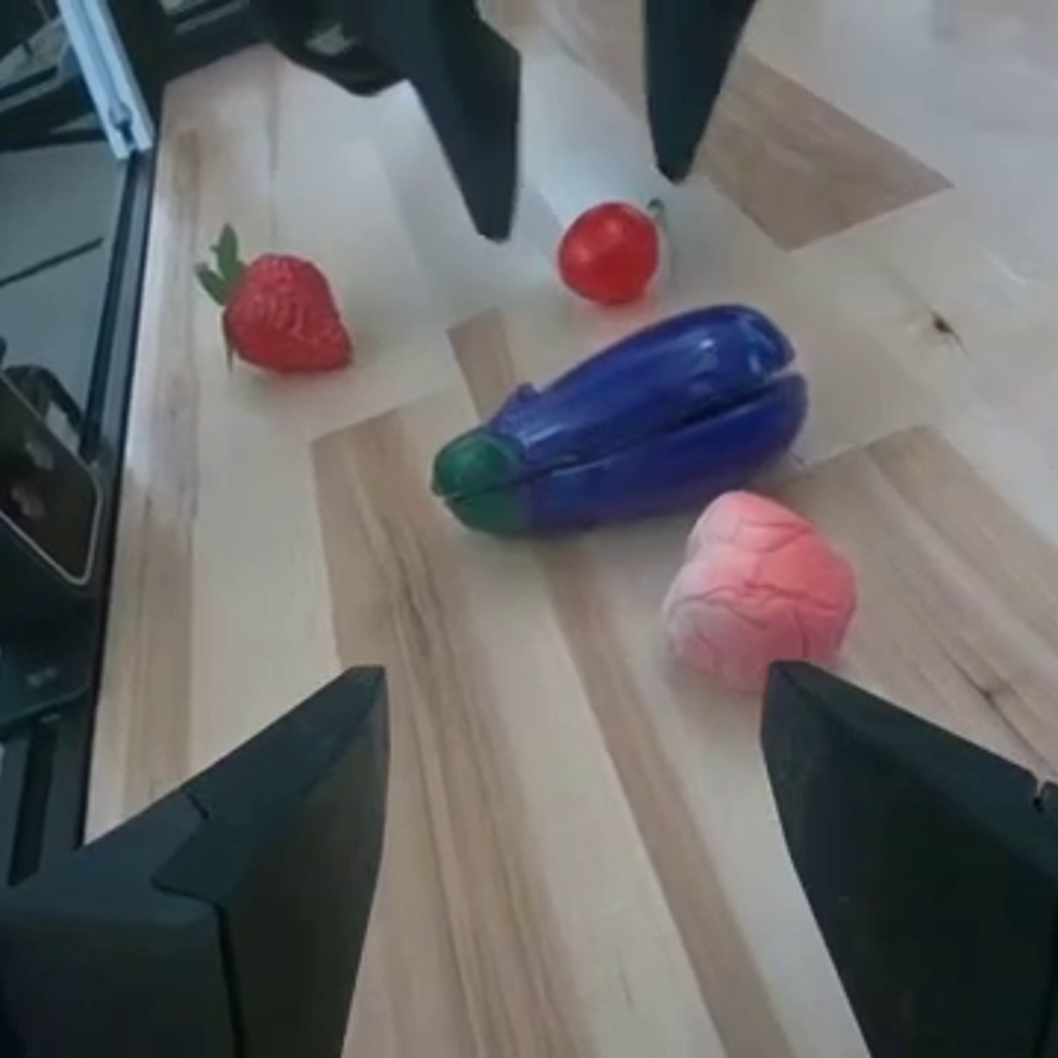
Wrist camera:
If you rotated the image a full 360 degrees, which side of the strawberry @ (x=286, y=333) would the purple eggplant be on, right or left?

right

Which side of the purple eggplant, left or right in the camera view, faces away from the strawberry @ (x=286, y=333)?

right

The lumpy pink fruit @ (x=762, y=592) lands on which side, right or left, if the image is flipped top-to-bottom?

right

If the only one of the purple eggplant and the strawberry @ (x=286, y=333) left unmoved is the one nearest the lens, is the purple eggplant left unmoved?

yes

If the items were listed from top to bottom as they appear in the image, would the strawberry @ (x=286, y=333) come after the lumpy pink fruit @ (x=762, y=592)?

no

